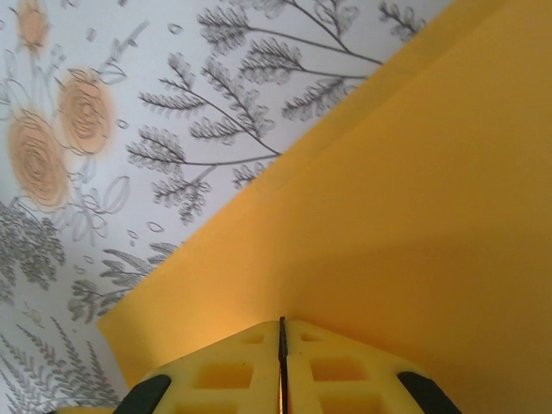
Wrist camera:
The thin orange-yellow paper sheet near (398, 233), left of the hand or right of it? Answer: right
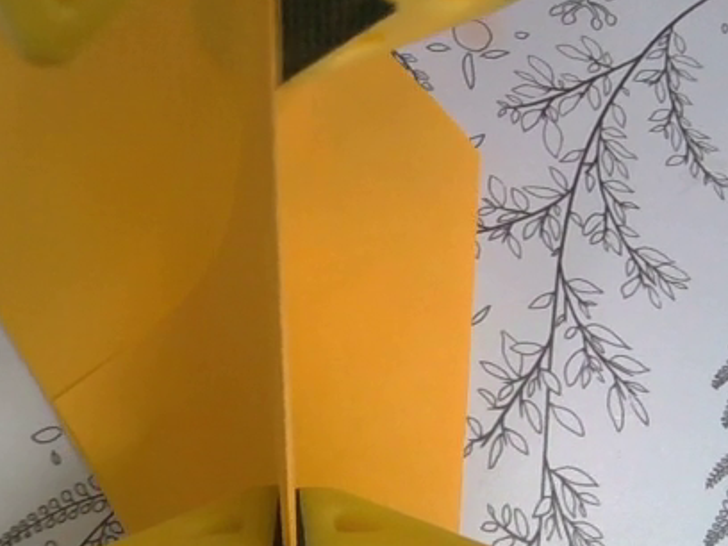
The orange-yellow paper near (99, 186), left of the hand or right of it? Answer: left
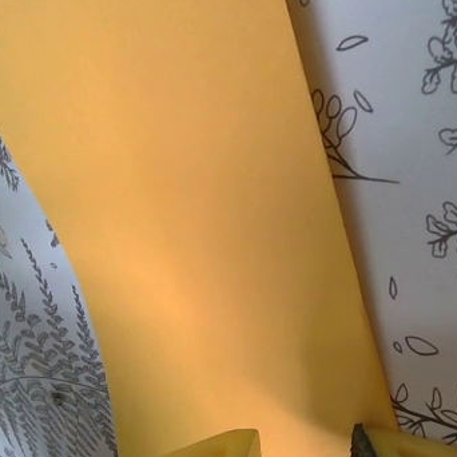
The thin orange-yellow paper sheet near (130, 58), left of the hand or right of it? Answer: left
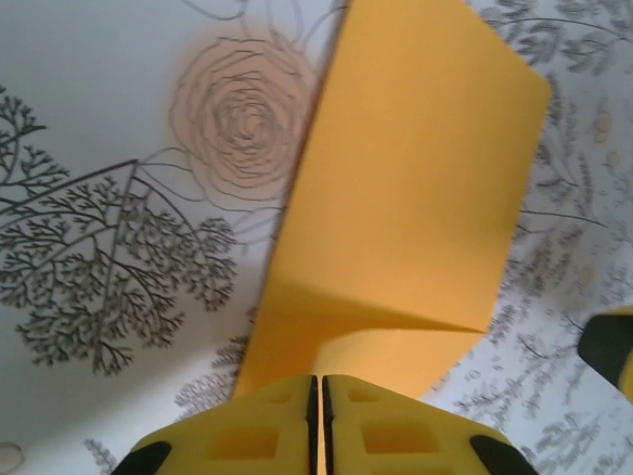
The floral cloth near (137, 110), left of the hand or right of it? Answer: left
